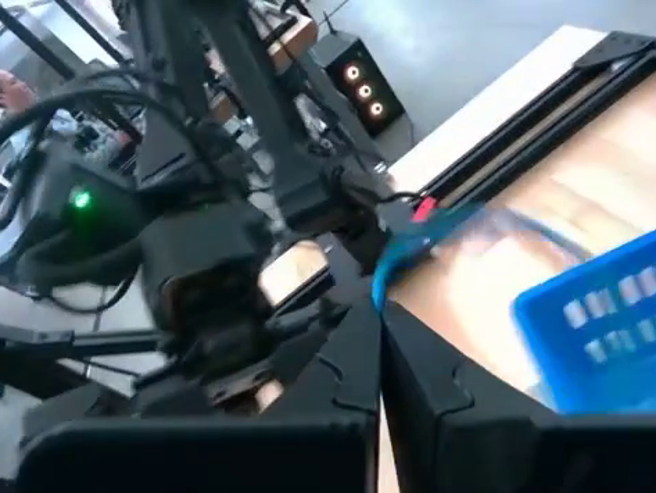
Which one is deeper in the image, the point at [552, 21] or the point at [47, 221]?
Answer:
The point at [552, 21]
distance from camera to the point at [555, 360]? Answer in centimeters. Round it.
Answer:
17 cm
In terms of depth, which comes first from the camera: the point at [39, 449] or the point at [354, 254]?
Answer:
The point at [39, 449]
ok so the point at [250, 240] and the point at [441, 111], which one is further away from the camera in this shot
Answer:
The point at [441, 111]
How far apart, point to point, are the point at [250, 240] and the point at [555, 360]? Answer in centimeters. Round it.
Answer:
14 cm
